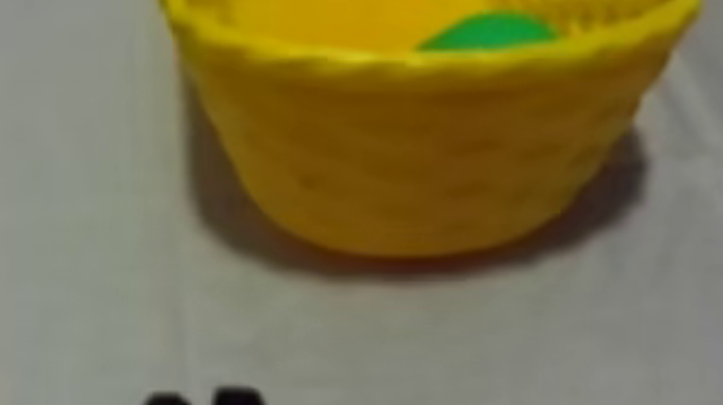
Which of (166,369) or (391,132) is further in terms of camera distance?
(166,369)

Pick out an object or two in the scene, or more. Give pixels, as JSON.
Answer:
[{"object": "pear", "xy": [486, 32]}]

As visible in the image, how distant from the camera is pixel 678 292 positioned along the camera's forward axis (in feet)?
1.115

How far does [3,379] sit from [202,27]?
13.8cm

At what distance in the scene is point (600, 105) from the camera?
0.293m

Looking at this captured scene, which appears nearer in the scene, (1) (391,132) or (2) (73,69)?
(1) (391,132)

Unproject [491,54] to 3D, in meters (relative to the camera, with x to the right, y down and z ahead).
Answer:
(0.037, -0.041, 0.262)

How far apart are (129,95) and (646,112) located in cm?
22.7

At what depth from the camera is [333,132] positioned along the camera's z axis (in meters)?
0.282

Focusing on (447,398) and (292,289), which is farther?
(292,289)

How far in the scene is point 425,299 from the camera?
0.332 metres

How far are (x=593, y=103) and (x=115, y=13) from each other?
0.247 meters

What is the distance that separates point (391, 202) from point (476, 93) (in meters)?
0.057

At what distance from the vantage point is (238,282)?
0.333 m

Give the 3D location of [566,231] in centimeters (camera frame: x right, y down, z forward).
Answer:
(7.9, 1.1, 35.6)

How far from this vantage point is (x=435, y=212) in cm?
31.8

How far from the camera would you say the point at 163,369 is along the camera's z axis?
307 millimetres

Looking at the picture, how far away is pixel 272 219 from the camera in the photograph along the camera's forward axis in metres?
0.341
